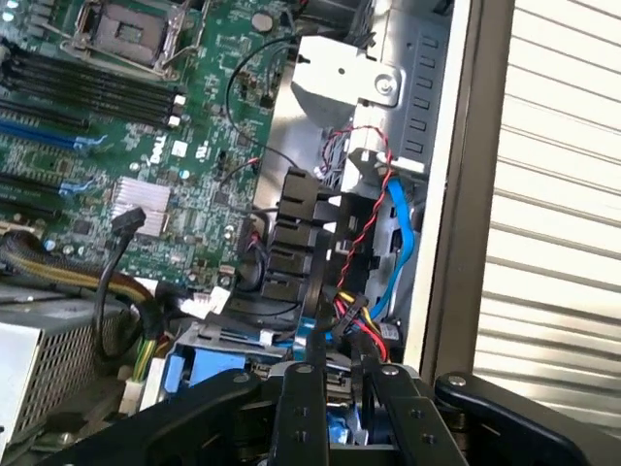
**Question:** Which sits in front relative to the camera, point (x=167, y=45) or point (x=490, y=299)?
**Answer:** point (x=167, y=45)

**Question:** I'd like the distance from the camera to point (x=341, y=305). Report lengths in meters.
**Answer:** 0.189

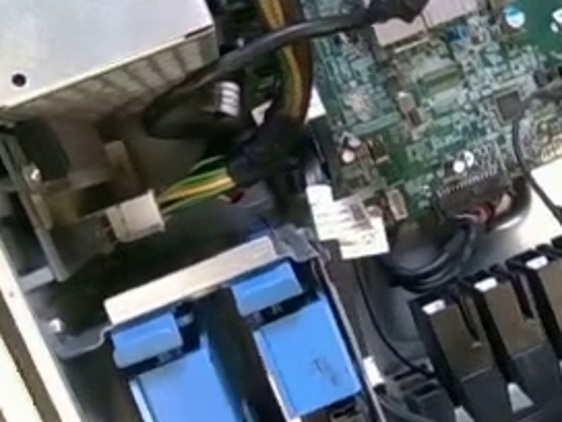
**Question:** Which sits in front relative to the camera, point (x=321, y=360) or point (x=226, y=69)?
**Answer:** point (x=321, y=360)

**Question:** I'd like the distance from the camera to point (x=354, y=375). Report lengths in meters.
**Answer:** 0.212

